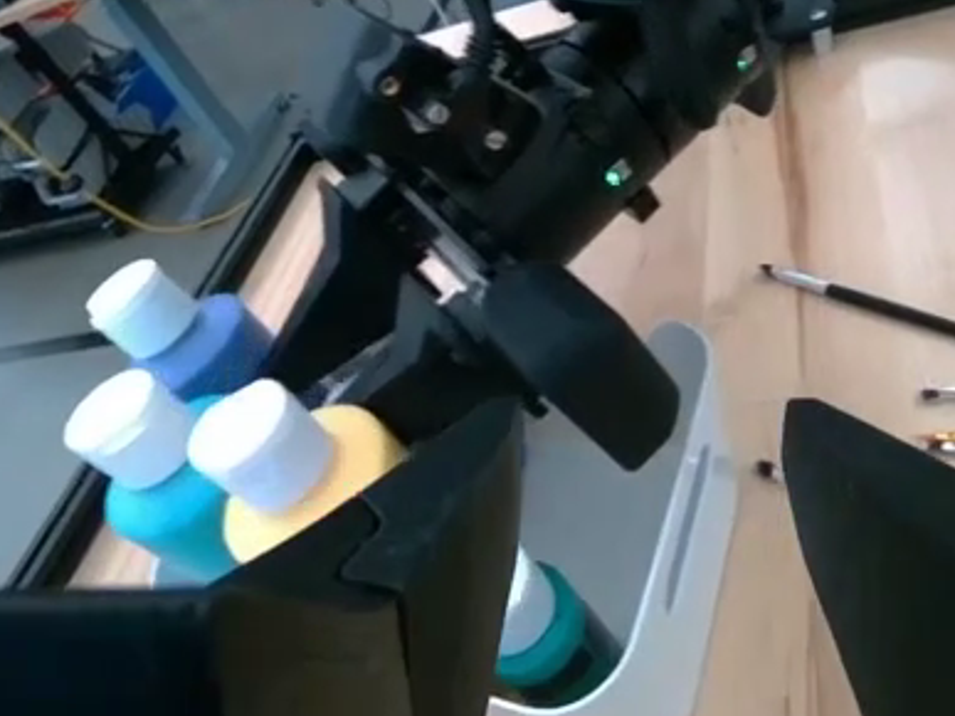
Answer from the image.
> To centre the white cap at (127, 428) in the photo, should the white cap at (127, 428) be slid right or left, as seen from the camera?
A) right B) left
A
> Say someone nudges the white cap at (127, 428) straight away from the middle of the picture. Would it slide right or left?
A) right B) left
B
